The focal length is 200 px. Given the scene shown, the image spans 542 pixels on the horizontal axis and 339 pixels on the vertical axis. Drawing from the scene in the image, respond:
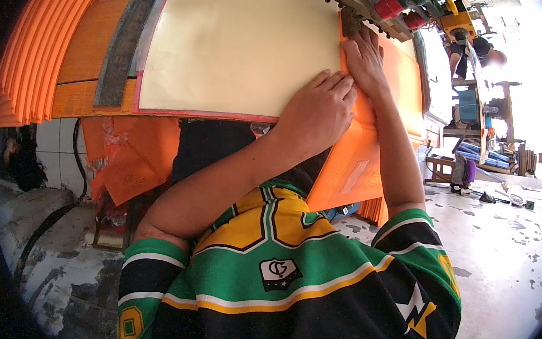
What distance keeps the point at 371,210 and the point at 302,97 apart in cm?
89.4

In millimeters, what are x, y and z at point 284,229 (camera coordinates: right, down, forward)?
(20, 96, 306)

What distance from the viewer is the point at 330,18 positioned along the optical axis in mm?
281

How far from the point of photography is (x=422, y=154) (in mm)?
2097

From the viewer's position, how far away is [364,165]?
16.01 inches

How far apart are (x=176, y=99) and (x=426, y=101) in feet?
2.081

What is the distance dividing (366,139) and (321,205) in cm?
18.5

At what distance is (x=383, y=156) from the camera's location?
342mm

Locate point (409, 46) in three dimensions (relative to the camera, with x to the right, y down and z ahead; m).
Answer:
(0.438, -0.388, 0.417)

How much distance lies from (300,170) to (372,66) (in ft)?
0.865

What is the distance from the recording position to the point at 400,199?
32.1 centimetres

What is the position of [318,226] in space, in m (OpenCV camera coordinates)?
(0.074, 0.091, 0.293)

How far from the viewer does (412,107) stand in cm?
41.6

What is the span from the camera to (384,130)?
315mm

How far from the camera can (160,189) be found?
27.5 centimetres

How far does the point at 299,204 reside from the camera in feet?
1.230
